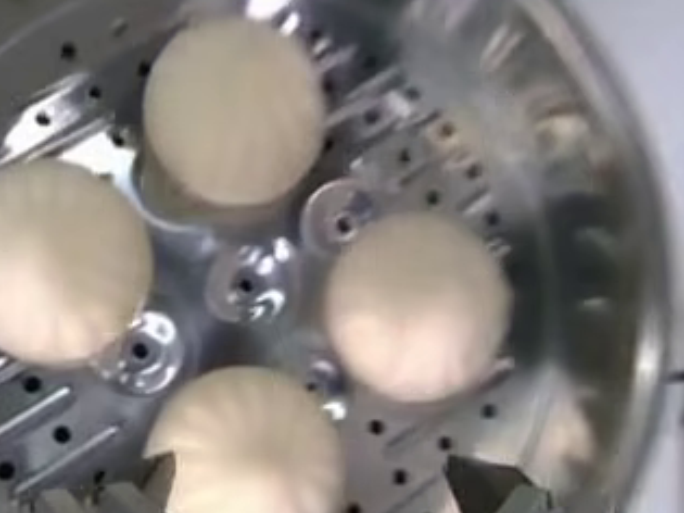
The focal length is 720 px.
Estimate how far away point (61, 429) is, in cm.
28.3
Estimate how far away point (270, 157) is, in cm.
28.2
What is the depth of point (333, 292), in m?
0.291
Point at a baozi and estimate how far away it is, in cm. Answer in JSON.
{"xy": [420, 307], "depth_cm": 27.0}
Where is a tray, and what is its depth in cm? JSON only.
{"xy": [255, 288], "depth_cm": 30.5}
